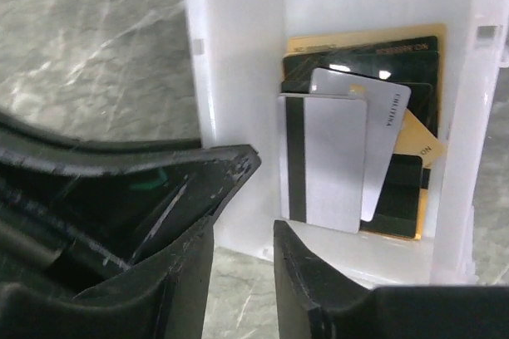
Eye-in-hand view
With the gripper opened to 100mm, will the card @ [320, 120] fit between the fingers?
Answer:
yes
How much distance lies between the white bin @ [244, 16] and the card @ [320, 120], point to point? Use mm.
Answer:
69mm
